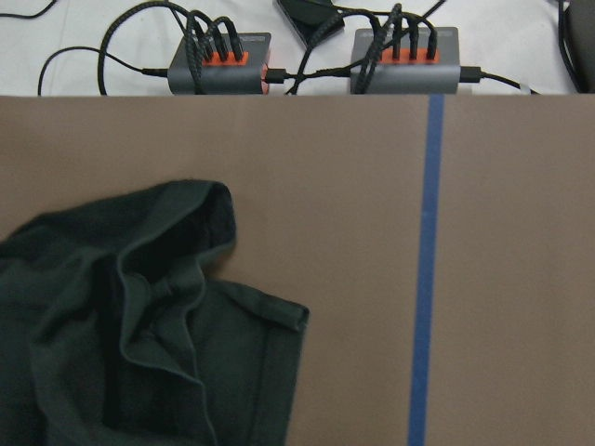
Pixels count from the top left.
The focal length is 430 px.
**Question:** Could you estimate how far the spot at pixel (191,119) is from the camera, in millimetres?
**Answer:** Around 319 mm

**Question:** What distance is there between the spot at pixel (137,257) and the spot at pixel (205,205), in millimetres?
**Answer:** Around 57 mm

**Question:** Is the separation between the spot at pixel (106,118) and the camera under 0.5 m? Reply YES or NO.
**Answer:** YES

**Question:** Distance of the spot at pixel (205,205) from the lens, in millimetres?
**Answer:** Around 302 mm

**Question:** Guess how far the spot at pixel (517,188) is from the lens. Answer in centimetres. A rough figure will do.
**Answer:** Around 27 cm

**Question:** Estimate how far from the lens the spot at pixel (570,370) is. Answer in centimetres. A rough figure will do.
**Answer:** Around 25 cm

